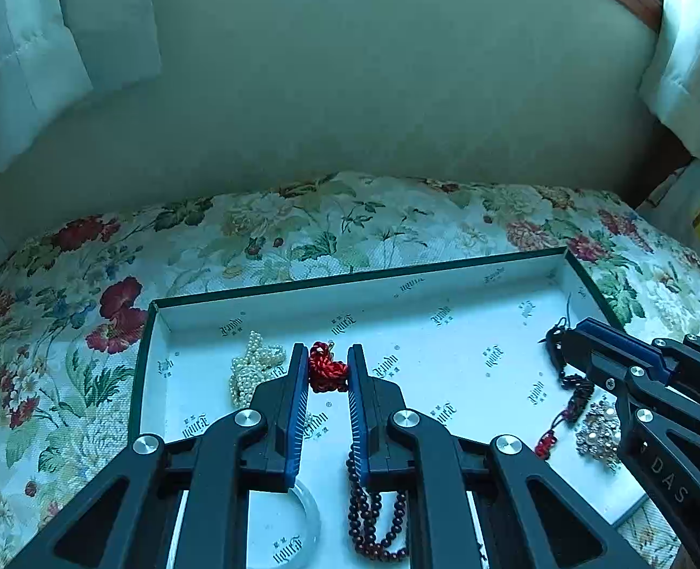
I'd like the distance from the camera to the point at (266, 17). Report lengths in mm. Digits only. 261
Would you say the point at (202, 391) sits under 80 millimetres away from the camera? no
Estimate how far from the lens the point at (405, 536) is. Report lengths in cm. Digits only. 13.6
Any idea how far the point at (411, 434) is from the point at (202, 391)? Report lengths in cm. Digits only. 16.2
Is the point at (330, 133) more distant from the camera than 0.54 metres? no
